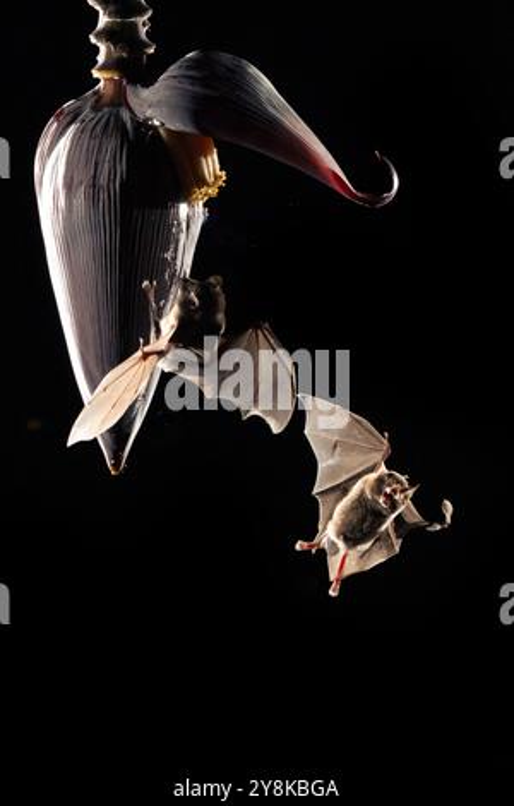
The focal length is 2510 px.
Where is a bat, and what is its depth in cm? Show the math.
Pixel: (196, 364)
Endpoints: (100, 383), (283, 348)
Apparent size = sqrt((283 - 100)^2 + (383 - 348)^2) = 186 px
True size ≈ 12.5 cm
Depth = focal length * true size / apparent size = 2510 * 12.5 / 186 = 168.7 cm
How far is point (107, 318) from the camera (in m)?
1.70
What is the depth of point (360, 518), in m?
1.74
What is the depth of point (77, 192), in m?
1.67
